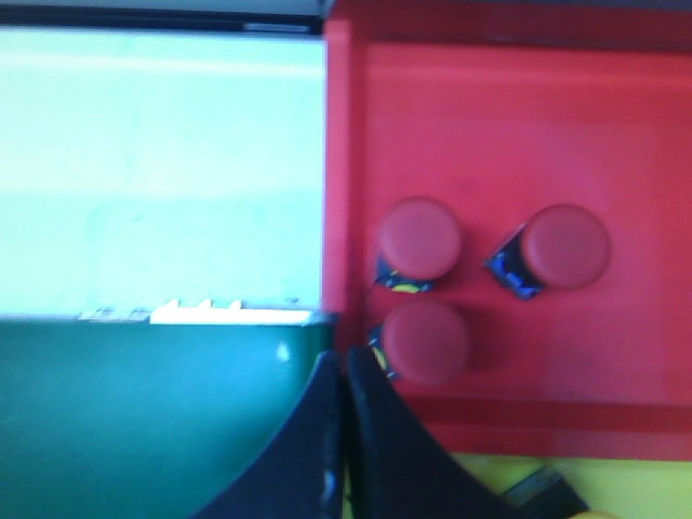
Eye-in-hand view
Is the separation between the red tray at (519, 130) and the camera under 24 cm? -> nope
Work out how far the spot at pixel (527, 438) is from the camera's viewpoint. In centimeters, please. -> Around 26.6 cm.
